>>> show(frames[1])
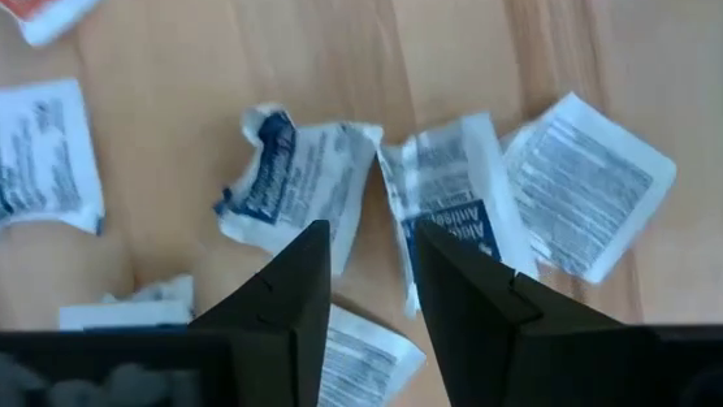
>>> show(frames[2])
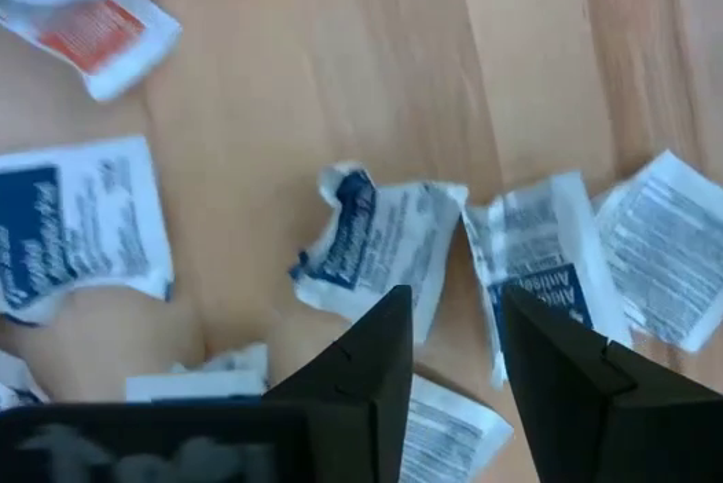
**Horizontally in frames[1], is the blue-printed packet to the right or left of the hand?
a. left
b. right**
a

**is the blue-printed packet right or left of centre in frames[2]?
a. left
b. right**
a

